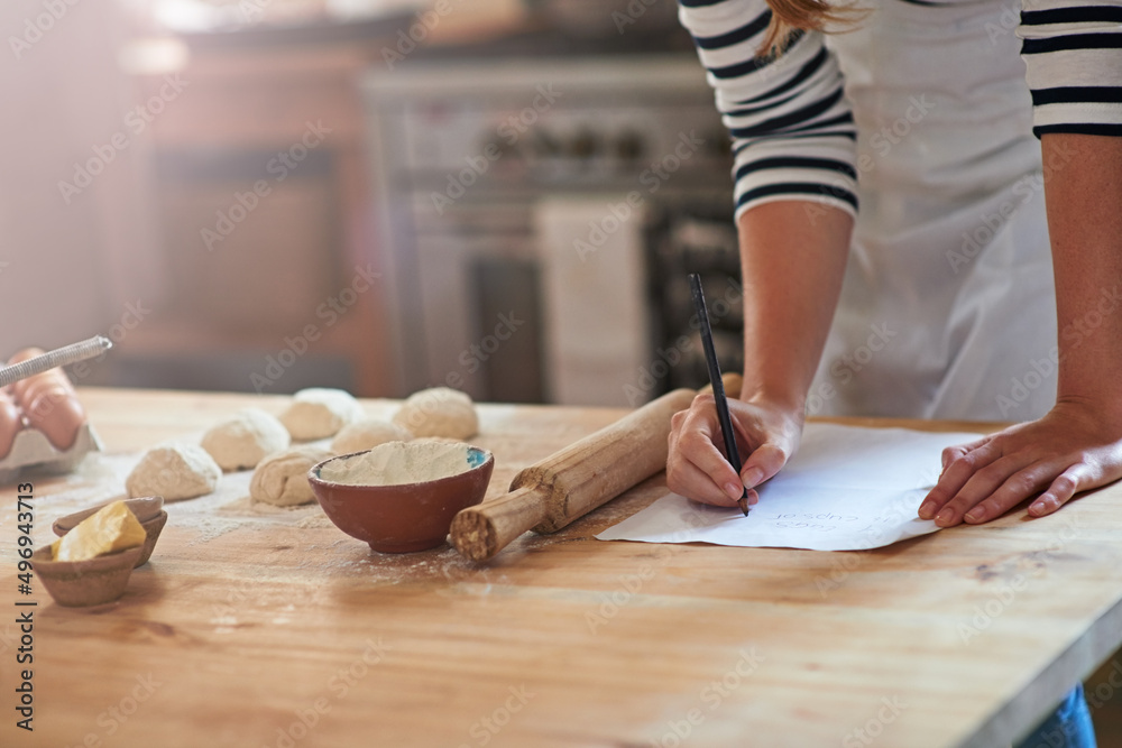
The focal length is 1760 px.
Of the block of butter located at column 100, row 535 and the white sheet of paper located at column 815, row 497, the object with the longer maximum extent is the white sheet of paper.
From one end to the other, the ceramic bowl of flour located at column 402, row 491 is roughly 11 centimetres.
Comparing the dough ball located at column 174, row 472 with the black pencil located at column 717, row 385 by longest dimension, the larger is the black pencil.
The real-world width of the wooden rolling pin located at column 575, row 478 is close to 4 centimetres.
